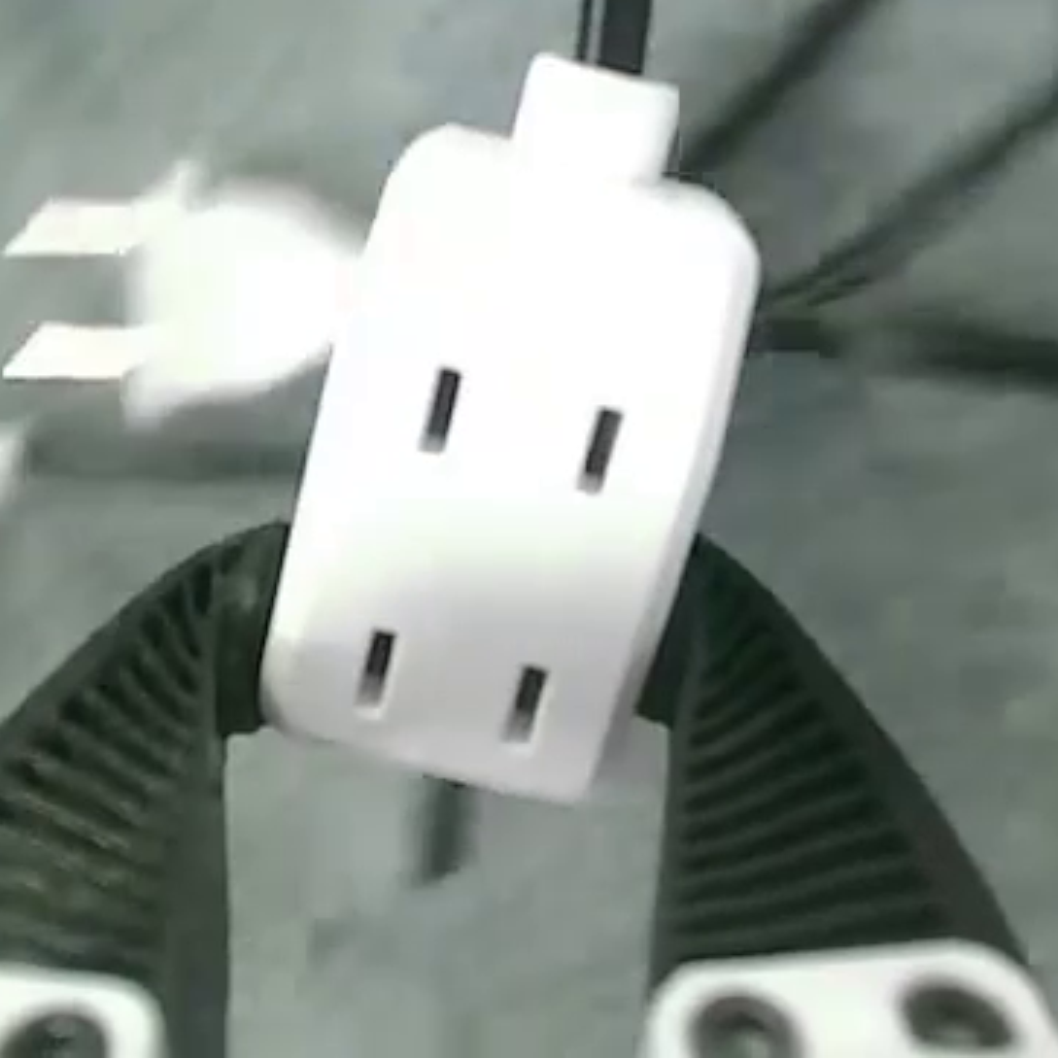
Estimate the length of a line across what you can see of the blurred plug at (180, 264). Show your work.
Real size ≈ 3.2 cm
Edge pixels: (145, 421), (203, 165)
Size in the image = √((203 - 145)² + (421 - 165)²) = 262 px
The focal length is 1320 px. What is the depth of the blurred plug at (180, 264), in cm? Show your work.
Distance from the camera = focal length · real size / size in the image = 1320 · 3.2 / 262 = 16.1 cm
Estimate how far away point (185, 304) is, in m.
0.161
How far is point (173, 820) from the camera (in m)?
0.089
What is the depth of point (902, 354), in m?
0.144
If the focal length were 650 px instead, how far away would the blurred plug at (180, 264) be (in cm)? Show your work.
Distance from the camera = focal length · real size / size in the image = 650 · 3.2 / 262 = 7.9 cm
